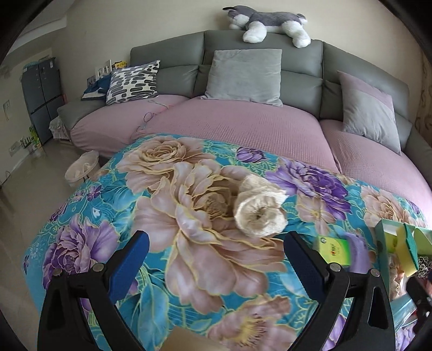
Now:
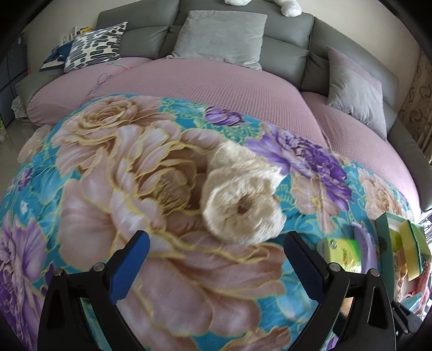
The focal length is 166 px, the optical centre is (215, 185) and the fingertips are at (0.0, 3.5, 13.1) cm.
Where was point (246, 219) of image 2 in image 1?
[260, 221]
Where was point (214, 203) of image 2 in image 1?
[241, 212]
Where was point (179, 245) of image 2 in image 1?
[219, 237]
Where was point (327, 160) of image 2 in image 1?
[331, 182]
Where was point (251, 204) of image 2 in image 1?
[264, 212]
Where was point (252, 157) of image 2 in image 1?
[267, 184]
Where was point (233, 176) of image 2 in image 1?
[252, 196]
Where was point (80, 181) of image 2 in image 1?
[151, 198]
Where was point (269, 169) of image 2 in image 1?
[275, 191]
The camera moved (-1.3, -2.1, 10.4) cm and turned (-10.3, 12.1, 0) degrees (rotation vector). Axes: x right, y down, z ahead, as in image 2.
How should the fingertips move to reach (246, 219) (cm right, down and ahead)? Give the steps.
In image 1: (260, 221)
Lens distortion: small
Without the rotation = (260, 221) rotated by (10.3, -12.1, 0) degrees = (223, 190)
Parallax in y = 190 - 219 = -29 px
Pixels from centre = 190 - 185 = 5 px
Depth = (focal length × move down - pixels from centre × move ahead) / parallax = (166 × (-2.1) - 5 × 10.4) / (-29) = (-348.6 - 52) / (-29) = -400.6 / (-29) = 13.8 cm
Right of the camera = (x - centre x) × depth / focal length = (246 - 215) × 13.8 / 166 = 2.6 cm
Down from the camera = (y - centre y) × depth / focal length = (219 - 185) × 13.8 / 166 = 2.8 cm
From the fingertips = (right, down, depth) - fingertips = (2.6, 2.8, 13.8) - (0.0, 3.5, 13.1) = (2.6, -0.7, 0.7) cm
Is that point where the fingertips would close? maybe
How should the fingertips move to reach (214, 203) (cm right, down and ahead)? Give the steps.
In image 1: (241, 212)
Lens distortion: small
Without the rotation = (241, 212) rotated by (10.3, -12.1, 0) degrees = (206, 182)
Parallax in y = 182 - 203 = -21 px
Pixels from centre = 182 - 185 = -3 px
Depth = (focal length × move down - pixels from centre × move ahead) / parallax = (166 × (-2.1) - (-3) × 10.4) / (-21) = (-348.6 - (-31.2)) / (-21) = -317.4 / (-21) = 15.1 cm
Right of the camera = (x - centre x) × depth / focal length = (214 - 215) × 15.1 / 166 = -0.1 cm
Down from the camera = (y - centre y) × depth / focal length = (203 - 185) × 15.1 / 166 = 1.6 cm
From the fingertips = (right, down, depth) - fingertips = (-0.1, 1.6, 15.1) - (0.0, 3.5, 13.1) = (-0.1, -1.9, 2.0) cm
Is that point where the fingertips would close? no
